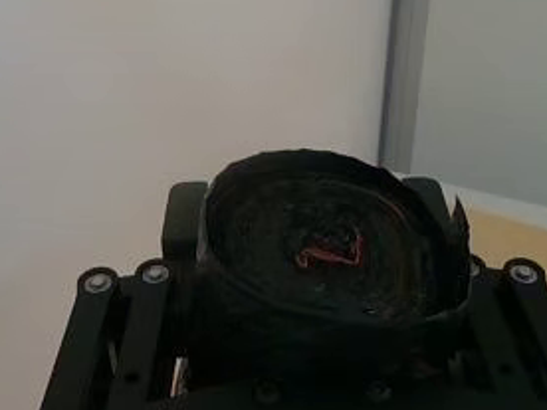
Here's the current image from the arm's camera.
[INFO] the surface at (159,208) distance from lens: 47.9 cm
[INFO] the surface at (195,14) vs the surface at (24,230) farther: The surface at (195,14)
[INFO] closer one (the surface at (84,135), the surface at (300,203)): The surface at (300,203)
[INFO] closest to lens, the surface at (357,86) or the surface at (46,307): The surface at (46,307)
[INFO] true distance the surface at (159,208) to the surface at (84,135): 10.5 cm
